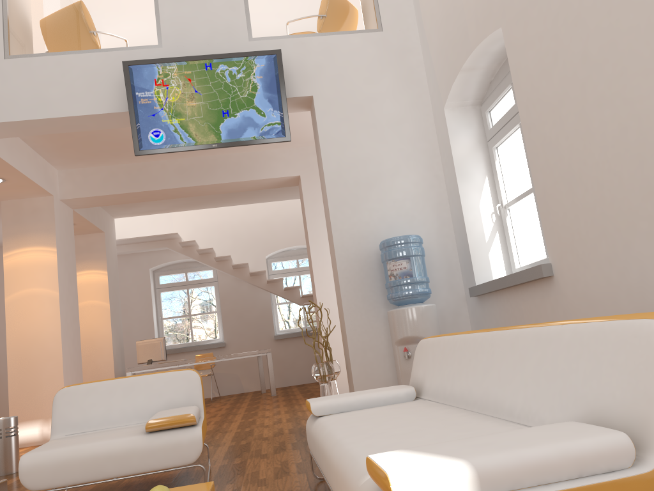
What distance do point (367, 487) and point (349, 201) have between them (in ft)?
12.8

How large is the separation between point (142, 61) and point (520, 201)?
3443 millimetres

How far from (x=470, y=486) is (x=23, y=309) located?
6986mm

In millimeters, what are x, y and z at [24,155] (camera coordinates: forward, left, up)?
(6378, 3406, 1011)

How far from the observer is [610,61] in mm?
2739

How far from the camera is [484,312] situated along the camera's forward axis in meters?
4.71

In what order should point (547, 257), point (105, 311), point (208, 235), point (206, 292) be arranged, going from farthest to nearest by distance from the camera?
point (206, 292) → point (208, 235) → point (105, 311) → point (547, 257)

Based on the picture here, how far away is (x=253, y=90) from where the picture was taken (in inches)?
200

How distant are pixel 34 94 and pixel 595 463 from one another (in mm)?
5346

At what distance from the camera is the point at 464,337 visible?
243cm

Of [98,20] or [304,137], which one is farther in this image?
[304,137]

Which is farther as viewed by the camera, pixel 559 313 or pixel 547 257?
pixel 547 257

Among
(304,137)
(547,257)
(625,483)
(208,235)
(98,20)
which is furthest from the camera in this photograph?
(208,235)

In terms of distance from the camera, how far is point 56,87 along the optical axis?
5.10 meters

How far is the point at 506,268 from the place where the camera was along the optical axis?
4.87 meters

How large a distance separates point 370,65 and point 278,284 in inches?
235

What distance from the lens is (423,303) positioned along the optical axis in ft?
15.6

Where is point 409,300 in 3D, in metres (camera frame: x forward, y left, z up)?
(4.64, -0.68, -0.45)

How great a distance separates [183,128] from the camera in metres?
5.03

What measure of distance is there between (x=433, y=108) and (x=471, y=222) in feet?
3.96

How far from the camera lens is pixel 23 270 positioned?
695 centimetres

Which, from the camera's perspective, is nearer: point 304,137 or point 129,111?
point 129,111

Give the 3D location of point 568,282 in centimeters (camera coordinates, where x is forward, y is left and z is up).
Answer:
(335, -143, -22)
